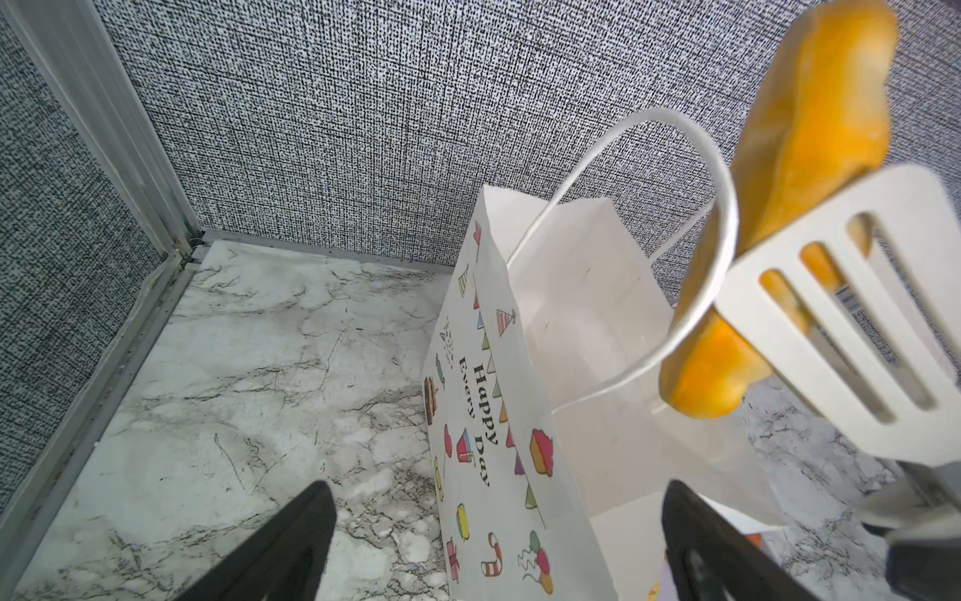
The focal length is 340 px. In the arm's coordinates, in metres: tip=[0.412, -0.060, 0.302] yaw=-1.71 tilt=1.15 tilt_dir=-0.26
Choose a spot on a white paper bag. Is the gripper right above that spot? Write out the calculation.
White paper bag: pixel (552, 483)
Where the gripper would land: (405, 566)
Offset right in the image ≈ 0.037 m
Offset up in the image ≈ 0.015 m
Image right, in the arm's axes = (cos(yaw), sin(yaw)) = (cos(-1.71), sin(-1.71)) = (-0.139, -0.990)
Image up, in the arm's axes = (-sin(yaw), cos(yaw)) = (0.990, -0.139)
Move = offset right × image right + offset up × image up = 0.037 × (-0.139, -0.990) + 0.015 × (0.990, -0.139) = (0.010, -0.039) m
New position = tip + move = (0.412, -0.060) + (0.010, -0.039) = (0.422, -0.099) m
Length of the move = √(0.010² + (-0.039)²) = 0.040 m
Lined up (within 0.02 m)? 0.040 ≥ 0.02, so no
